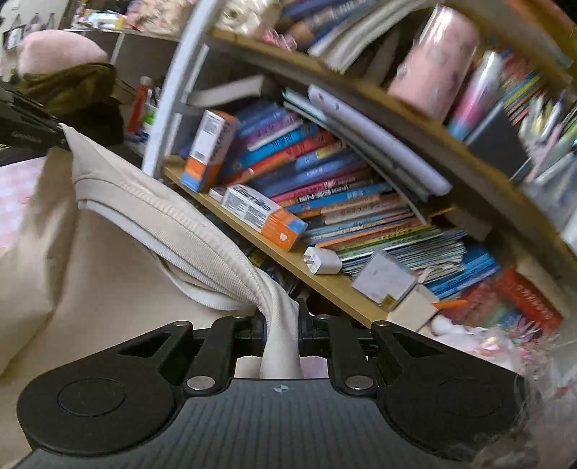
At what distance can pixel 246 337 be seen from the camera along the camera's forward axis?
88 mm

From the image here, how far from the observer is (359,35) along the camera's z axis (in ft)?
0.81

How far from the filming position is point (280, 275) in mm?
450

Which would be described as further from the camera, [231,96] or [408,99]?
[231,96]

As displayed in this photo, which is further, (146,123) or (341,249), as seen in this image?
(146,123)

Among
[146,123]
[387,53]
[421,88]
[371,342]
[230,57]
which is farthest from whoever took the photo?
[146,123]

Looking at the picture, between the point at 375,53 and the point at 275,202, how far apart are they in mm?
308

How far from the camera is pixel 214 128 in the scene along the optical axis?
0.41 m

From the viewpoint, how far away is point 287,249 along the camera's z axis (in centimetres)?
43.9

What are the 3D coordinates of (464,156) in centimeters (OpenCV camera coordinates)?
(23.6, -10.8, 27.4)

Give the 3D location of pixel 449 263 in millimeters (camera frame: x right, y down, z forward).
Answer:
(284, 39, 388)

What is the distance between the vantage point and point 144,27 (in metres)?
0.38

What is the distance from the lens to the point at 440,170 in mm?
390

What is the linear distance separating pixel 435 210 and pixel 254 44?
0.40 m

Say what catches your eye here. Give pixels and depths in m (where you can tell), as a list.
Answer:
- small note block (388, 281): 0.414 m
- white charger plug (322, 260): 0.421 m
- ribbed band (173, 220)
- cream sweatshirt (119, 224)

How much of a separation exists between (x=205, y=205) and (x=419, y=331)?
42.6cm

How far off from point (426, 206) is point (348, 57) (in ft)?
0.82

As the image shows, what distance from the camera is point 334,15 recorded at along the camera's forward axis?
0.32m
